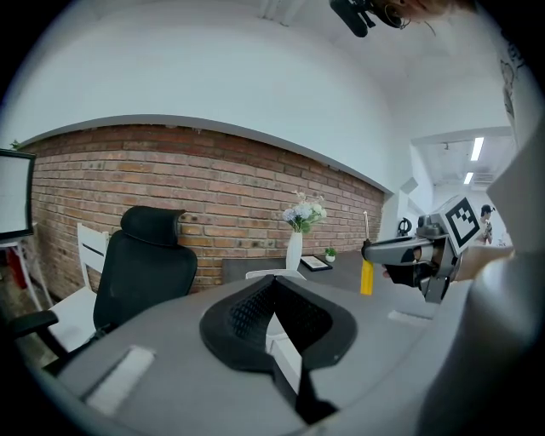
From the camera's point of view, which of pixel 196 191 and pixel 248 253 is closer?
pixel 196 191

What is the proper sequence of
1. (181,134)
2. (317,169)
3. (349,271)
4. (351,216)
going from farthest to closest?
(351,216), (317,169), (349,271), (181,134)

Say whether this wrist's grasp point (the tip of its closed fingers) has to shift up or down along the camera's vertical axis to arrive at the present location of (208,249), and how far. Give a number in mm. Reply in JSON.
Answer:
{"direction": "down", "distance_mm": 129}

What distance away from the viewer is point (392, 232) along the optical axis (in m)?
1.186

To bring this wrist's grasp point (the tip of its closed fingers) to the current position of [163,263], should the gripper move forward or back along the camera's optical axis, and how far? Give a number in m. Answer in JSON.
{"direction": "forward", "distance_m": 0.248}

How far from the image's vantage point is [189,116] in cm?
41.4

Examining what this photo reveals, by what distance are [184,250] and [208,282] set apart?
0.361 m

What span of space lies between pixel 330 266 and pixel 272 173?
0.654 meters

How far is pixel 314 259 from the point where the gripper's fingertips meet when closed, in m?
0.774

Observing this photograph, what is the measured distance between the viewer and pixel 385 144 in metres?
1.007

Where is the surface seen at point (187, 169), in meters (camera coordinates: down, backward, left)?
(-0.232, -0.555, 0.436)

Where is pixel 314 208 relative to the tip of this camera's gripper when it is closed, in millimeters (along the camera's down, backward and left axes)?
(-85, -468, -177)

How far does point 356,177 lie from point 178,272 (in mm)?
1380

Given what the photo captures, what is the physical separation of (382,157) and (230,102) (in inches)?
54.76

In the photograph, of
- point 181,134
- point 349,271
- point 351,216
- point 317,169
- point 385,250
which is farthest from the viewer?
point 351,216

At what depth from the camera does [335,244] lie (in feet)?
3.289

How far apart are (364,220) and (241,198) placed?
118.5cm

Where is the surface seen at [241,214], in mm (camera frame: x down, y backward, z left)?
(-5, -686, 180)

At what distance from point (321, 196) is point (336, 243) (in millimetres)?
439

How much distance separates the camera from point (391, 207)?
1.212 metres

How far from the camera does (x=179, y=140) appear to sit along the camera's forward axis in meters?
0.515

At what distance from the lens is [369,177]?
0.906 metres

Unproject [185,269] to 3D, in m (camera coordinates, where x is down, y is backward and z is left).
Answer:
(0.182, -0.361, 0.299)

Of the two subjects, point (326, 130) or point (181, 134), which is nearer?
point (181, 134)

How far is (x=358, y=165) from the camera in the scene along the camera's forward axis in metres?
0.833

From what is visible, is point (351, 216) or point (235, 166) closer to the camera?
point (235, 166)

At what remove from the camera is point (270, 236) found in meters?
0.764
